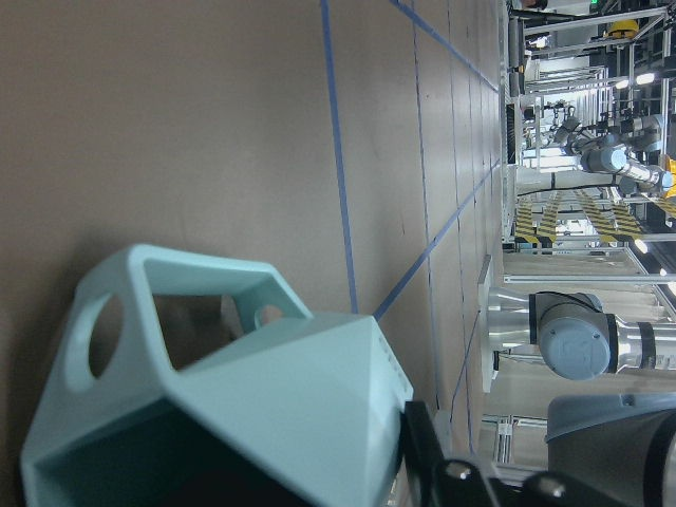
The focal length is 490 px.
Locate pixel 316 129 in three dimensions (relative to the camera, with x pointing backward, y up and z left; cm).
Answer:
(-26.4, 6.8, 1.3)

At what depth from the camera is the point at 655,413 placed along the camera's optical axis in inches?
15.84

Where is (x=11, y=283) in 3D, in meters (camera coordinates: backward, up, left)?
(-0.108, -0.006, 0.073)

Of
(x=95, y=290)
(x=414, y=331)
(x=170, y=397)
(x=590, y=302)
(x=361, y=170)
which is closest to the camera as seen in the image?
(x=170, y=397)

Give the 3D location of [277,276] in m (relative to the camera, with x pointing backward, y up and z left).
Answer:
(-0.174, -0.007, 0.023)

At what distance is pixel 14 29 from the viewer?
4.29 inches

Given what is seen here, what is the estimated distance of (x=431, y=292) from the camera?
557 millimetres

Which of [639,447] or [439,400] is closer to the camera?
[639,447]

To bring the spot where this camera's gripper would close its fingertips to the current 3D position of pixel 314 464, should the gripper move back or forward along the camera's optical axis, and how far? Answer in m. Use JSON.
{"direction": "back", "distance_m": 0.060}

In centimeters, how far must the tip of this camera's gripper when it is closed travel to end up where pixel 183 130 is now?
11.8

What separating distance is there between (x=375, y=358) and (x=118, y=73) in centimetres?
11.3

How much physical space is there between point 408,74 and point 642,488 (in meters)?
0.40

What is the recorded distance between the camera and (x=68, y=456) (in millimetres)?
109

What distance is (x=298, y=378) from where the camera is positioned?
121 millimetres

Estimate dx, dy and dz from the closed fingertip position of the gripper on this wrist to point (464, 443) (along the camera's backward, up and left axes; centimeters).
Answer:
(-62.0, -24.2, -18.4)

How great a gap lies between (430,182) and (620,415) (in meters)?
0.30

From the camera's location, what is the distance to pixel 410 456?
0.12 metres

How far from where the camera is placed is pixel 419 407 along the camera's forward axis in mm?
153

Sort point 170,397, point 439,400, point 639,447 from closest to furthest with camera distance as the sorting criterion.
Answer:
point 170,397
point 639,447
point 439,400

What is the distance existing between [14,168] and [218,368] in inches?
2.51

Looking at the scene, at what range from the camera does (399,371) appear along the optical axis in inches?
6.87

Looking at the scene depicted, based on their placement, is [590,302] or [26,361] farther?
[590,302]

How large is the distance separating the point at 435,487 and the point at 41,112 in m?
0.12

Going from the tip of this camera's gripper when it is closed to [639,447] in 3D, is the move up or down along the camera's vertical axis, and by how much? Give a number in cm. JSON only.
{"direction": "down", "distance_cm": 9.7}

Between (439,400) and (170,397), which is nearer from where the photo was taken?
(170,397)

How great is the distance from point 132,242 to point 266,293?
0.05m

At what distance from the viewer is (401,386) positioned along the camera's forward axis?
6.62 inches
